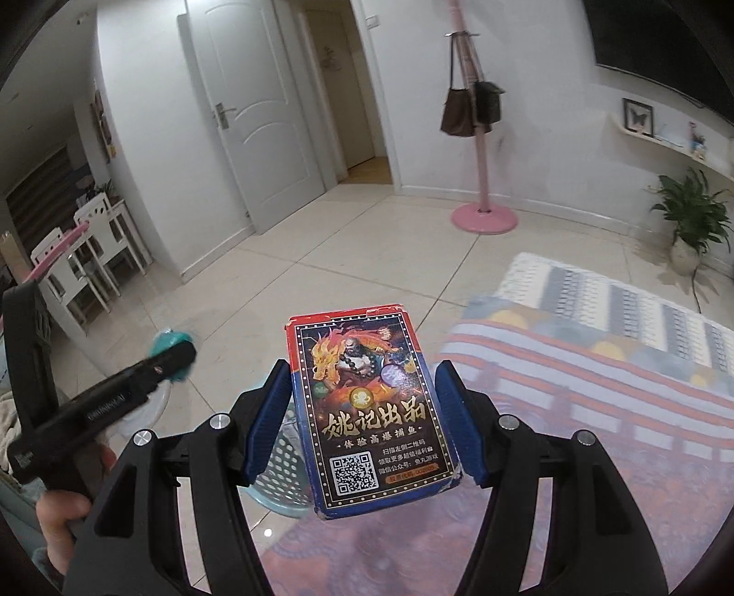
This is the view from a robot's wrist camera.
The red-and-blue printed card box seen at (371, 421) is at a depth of 10.0 cm.
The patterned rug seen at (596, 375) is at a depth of 25.9 cm.
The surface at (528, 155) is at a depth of 123.1 cm.
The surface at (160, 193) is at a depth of 133.3 cm.
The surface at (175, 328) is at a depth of 126.8 cm.
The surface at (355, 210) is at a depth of 187.1 cm.
